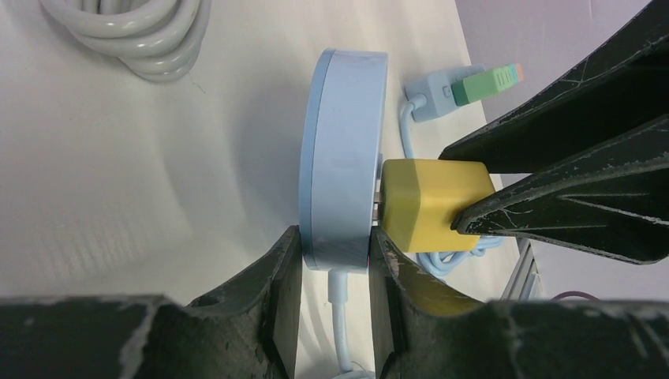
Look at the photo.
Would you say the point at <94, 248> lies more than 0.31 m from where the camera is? no
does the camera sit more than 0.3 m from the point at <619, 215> no
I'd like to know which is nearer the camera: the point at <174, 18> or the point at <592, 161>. the point at <592, 161>
